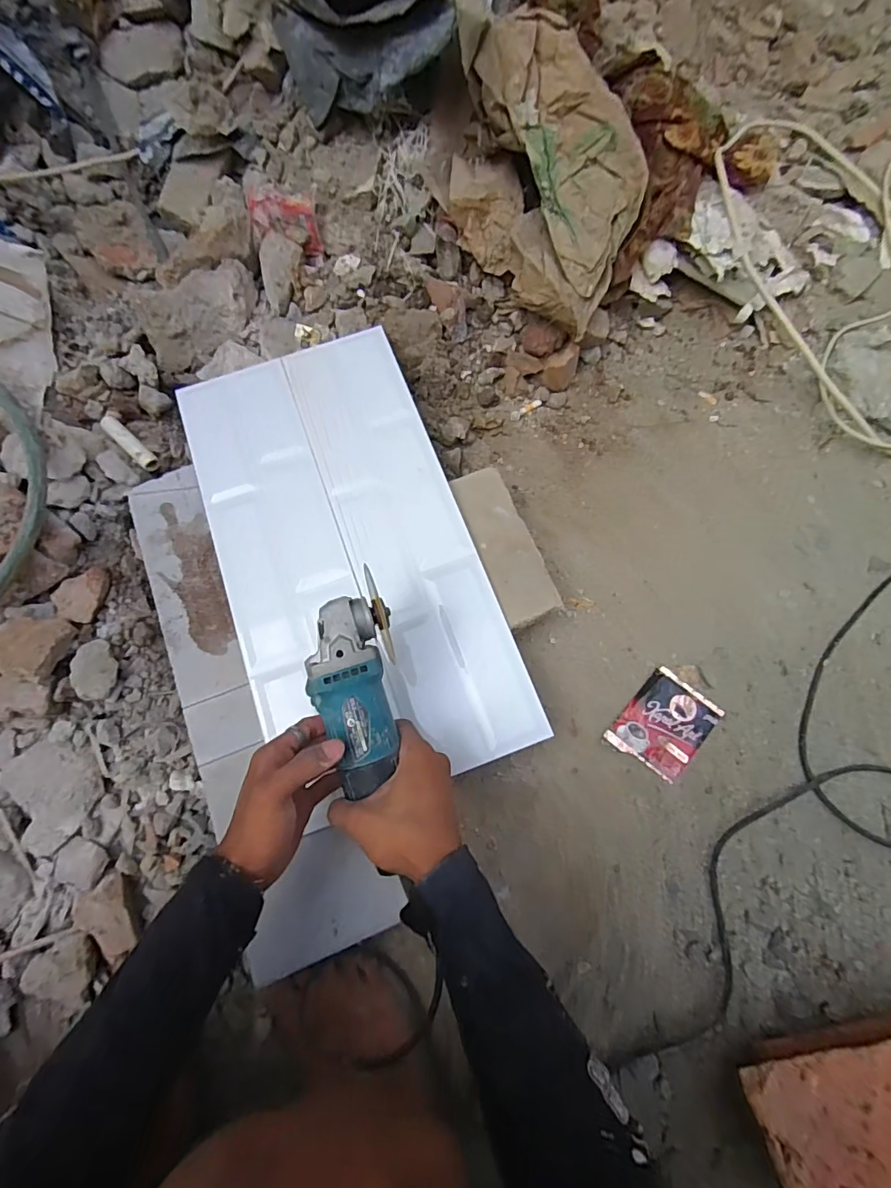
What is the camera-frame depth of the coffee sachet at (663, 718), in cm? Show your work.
Edge pixels: (692, 688), (638, 760)
Actual span across the view ≈ 10.9 cm
Span in the image = √((692 - 638)² + (760 - 688)²) = 90 px
Focal length ≈ 490 px
Distance from the camera = focal length · actual span / span in the image = 490 · 10.9 / 90 = 59.3 cm
